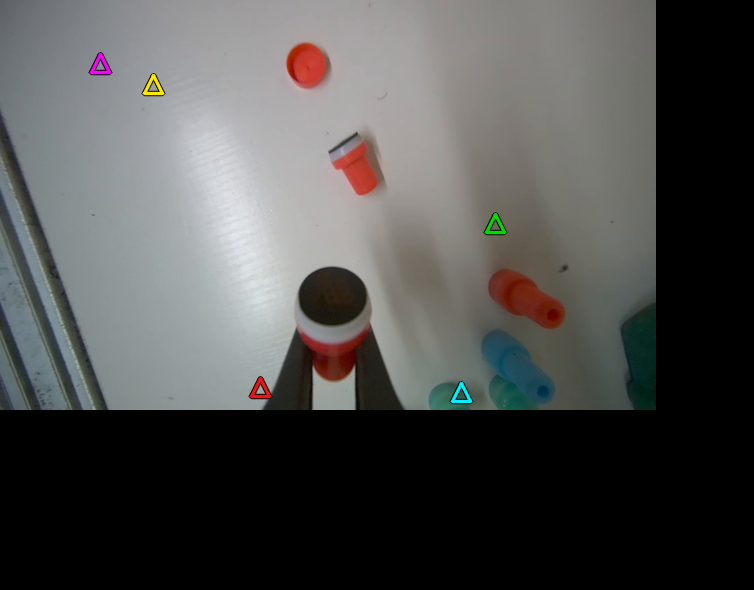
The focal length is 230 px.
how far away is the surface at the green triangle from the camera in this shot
16.5 cm.
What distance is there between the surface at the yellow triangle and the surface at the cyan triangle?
30.6 cm.
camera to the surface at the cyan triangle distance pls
17.4 cm.
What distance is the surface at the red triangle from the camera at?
17.5 cm.
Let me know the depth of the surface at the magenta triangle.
15.8 cm.
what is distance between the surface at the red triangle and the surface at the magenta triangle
24.5 cm.
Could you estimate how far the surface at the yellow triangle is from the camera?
15.9 cm.
